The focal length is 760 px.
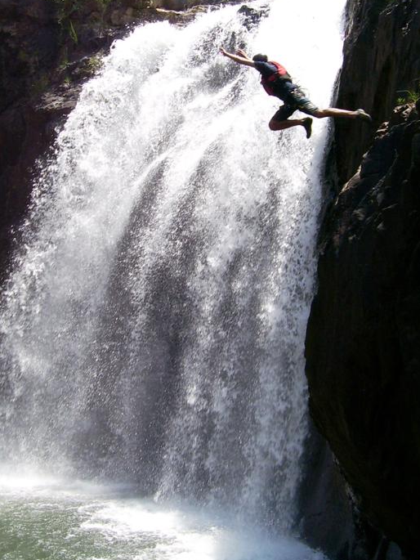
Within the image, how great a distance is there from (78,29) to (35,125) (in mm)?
2864

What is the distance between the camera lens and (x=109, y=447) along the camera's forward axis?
12296 millimetres

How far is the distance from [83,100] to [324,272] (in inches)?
427

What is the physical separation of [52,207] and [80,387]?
4.20 metres

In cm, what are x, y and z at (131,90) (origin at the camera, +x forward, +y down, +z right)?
(1672, -421, -175)

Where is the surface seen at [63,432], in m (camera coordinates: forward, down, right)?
(12.85, 2.51, -2.43)

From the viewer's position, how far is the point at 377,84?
29.5 ft

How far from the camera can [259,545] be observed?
29.8ft

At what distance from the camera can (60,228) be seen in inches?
592

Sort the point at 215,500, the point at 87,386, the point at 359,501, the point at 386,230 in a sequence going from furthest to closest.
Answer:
1. the point at 87,386
2. the point at 215,500
3. the point at 359,501
4. the point at 386,230

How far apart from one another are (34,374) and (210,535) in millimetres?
5526

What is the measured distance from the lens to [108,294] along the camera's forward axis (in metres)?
13.6

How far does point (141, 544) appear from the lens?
8729mm

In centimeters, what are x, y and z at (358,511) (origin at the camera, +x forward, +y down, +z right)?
(844, 247, 159)

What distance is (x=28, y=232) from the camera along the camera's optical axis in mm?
15426

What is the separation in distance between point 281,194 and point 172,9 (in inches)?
322

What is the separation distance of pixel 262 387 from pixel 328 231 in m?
3.73

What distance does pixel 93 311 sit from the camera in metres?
13.6

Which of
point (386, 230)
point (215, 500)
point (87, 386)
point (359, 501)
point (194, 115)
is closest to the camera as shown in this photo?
point (386, 230)

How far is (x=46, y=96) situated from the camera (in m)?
16.9

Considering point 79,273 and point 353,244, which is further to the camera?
point 79,273

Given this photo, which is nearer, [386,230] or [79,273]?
[386,230]

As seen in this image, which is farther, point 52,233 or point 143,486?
point 52,233
